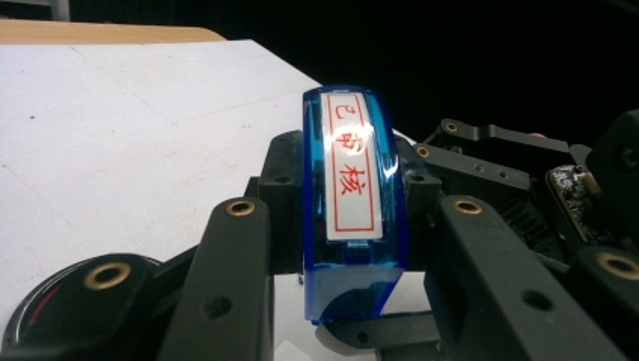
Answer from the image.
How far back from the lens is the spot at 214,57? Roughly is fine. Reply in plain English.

From where the picture was taken, the spot at 214,57 is about 44 centimetres away.

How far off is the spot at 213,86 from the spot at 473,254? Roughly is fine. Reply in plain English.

The actual distance between the spot at 473,254 and the spot at 213,86 is close to 37 centimetres.

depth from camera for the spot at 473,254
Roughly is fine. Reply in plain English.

The camera sees the spot at 473,254 at a depth of 6 centimetres.

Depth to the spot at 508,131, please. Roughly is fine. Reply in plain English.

Measured from the camera, the spot at 508,131 is 14 centimetres away.

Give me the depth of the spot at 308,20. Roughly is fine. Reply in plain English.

The z-distance from the camera to the spot at 308,20 is 83 centimetres.

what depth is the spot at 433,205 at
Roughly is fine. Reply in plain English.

Looking through the camera, the spot at 433,205 is about 8 centimetres away.

